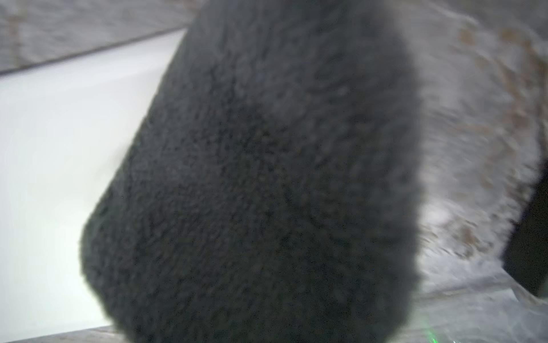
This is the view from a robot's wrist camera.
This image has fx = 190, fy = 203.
Prompt: Compare the depth of the surface at (467, 42) and the surface at (68, 205). Which is farther?
Response: The surface at (68, 205)

Prompt: The surface at (463, 19) or the surface at (476, 246): which one is nearer the camera?
Response: The surface at (463, 19)

Prompt: From where this photo was taken, how far away is the tablet at (44, 149)? (in centimeters) A rough figure will do.
Response: 9 cm

